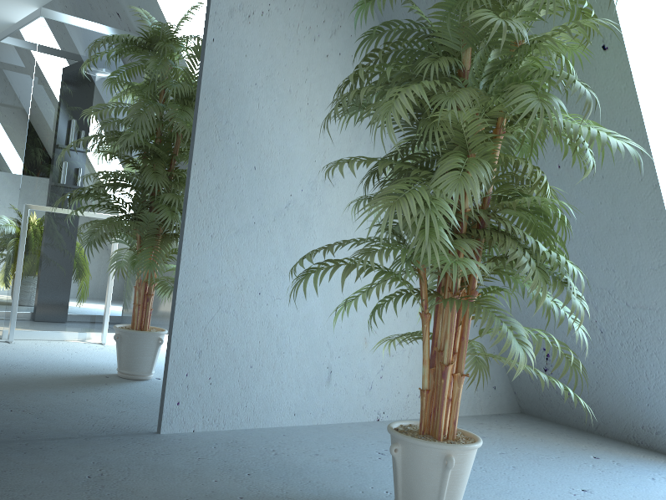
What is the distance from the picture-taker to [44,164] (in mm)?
2506

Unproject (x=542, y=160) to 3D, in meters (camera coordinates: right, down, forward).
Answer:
(0.88, -0.38, 3.17)

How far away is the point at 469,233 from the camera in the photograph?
2.17 metres

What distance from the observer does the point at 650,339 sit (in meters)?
3.28

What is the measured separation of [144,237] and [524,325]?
6.69 feet

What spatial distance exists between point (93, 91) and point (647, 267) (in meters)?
2.28

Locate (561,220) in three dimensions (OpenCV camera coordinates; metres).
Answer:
(0.69, -0.09, 2.27)

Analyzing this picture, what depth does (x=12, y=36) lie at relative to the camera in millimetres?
2412

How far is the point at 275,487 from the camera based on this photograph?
237cm

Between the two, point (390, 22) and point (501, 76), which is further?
point (390, 22)

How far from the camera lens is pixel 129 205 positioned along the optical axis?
2708 millimetres

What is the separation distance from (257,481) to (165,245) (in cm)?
95

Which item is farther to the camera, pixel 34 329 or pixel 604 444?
pixel 604 444

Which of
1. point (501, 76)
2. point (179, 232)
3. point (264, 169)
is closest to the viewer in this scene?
point (501, 76)

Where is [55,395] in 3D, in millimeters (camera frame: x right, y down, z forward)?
(-980, 512, 2582)

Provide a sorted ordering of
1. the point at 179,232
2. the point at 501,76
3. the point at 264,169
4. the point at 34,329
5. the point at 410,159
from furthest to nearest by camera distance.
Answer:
the point at 264,169 → the point at 179,232 → the point at 34,329 → the point at 410,159 → the point at 501,76

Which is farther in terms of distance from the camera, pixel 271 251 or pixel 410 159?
pixel 271 251

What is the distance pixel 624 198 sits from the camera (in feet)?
9.80

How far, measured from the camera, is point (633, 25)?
8.75 ft

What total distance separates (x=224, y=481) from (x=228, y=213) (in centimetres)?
107

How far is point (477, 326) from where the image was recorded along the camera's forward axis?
156 inches

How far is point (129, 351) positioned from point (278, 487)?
0.79m

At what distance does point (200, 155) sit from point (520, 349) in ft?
4.82
